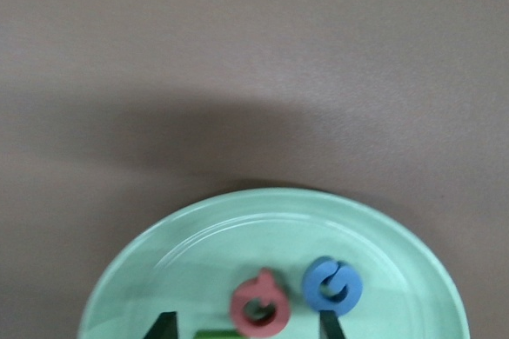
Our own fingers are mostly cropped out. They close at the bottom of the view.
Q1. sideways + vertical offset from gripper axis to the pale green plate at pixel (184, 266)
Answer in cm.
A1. left: 3.4, up: 2.4

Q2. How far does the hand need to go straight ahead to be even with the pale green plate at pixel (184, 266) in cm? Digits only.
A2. 1.7

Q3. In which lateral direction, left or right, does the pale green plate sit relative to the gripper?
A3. left

